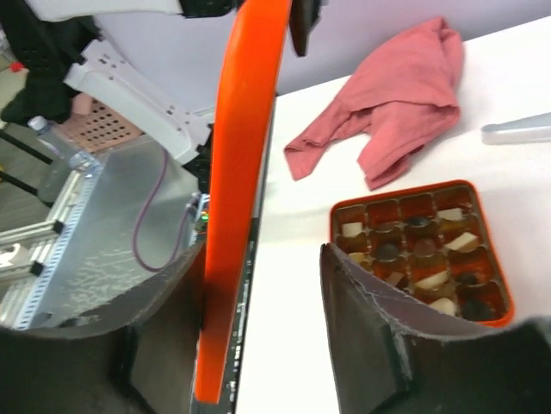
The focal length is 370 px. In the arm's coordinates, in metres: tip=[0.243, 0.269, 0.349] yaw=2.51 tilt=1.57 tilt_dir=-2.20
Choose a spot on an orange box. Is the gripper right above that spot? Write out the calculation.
Orange box: at (422, 241)
Going straight down, the gripper lands at: (384, 411)
Error right in the image ≈ 0.085 m
Error up in the image ≈ 0.181 m
Image right, in the arm's axes = (cos(yaw), sin(yaw)) = (cos(2.51), sin(2.51)) = (-0.807, 0.590)
Image up, in the arm's axes = (-sin(yaw), cos(yaw)) = (-0.590, -0.807)
Move = error right × image right + error up × image up = 0.085 × (-0.807, 0.590) + 0.181 × (-0.590, -0.807) = (-0.175, -0.096) m
Target = tip + move = (0.243, 0.269) + (-0.175, -0.096) = (0.068, 0.173) m
Distance to move = √((-0.175)² + (-0.096)²) = 0.200 m
Lined up (within 0.02 m)? 0.200 ≥ 0.02, so no
